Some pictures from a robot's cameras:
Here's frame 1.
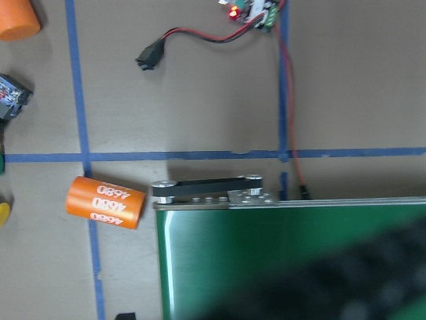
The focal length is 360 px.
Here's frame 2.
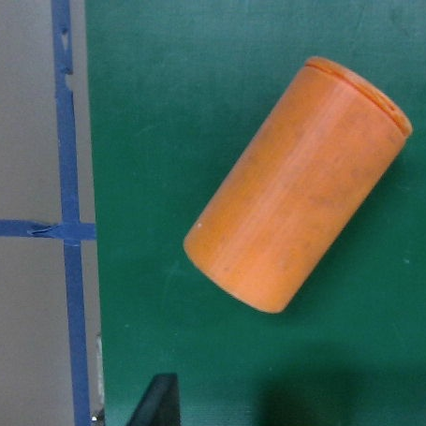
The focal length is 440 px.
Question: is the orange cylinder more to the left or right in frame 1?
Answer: Left.

